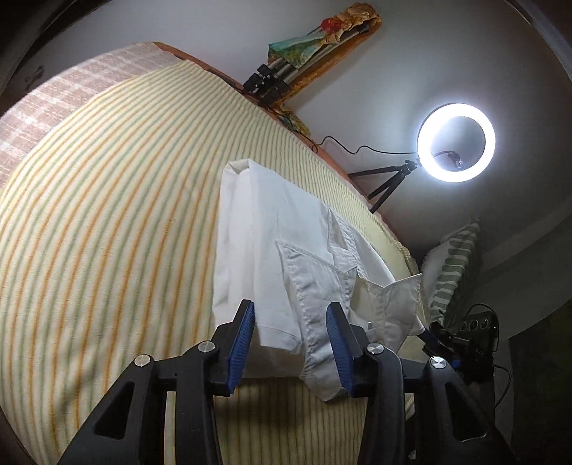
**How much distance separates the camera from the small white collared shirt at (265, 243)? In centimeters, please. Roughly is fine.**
14 centimeters

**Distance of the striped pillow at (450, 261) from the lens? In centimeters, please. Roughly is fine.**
81 centimeters

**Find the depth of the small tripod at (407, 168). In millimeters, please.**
548 millimeters

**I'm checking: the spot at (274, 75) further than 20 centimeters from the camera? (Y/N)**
Y

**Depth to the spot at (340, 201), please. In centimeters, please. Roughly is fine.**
45 centimeters

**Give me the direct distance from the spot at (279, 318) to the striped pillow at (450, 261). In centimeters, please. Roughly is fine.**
103 centimeters

